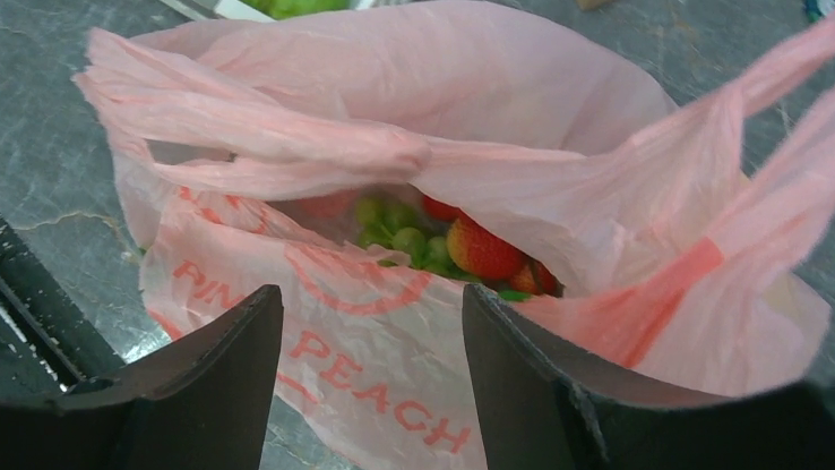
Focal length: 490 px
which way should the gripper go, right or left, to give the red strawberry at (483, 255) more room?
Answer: left
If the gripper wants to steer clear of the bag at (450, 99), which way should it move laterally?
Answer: left
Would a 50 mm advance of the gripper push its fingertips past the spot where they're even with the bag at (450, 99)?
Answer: no
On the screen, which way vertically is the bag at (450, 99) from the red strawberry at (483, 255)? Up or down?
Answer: up
